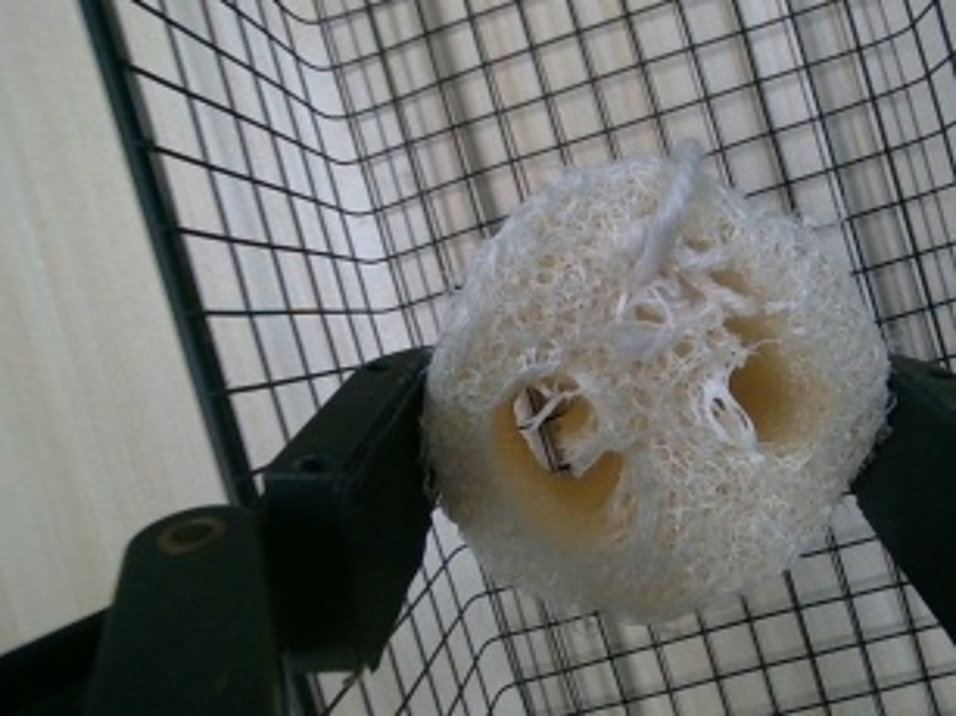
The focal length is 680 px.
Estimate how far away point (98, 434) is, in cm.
19.1
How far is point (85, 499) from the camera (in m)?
0.192
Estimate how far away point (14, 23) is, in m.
0.187
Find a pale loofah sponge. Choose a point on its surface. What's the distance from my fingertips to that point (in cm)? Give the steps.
Where the fingertips would meet: pixel (634, 381), depth: about 11.2 cm
Pale loofah sponge: pixel (652, 415), depth: about 7.2 cm
Ahead = object depth - fingertip depth = 7.2 - 11.2 = -4.0 cm
Right of the fingertips: about -0.1 cm
Down from the fingertips: about 0.1 cm
Total distance = sqrt(ahead^2 + right^2 + down^2) = sqrt((-4.0)^2 + (-0.1)^2 + 0.1^2) = 4.0 cm
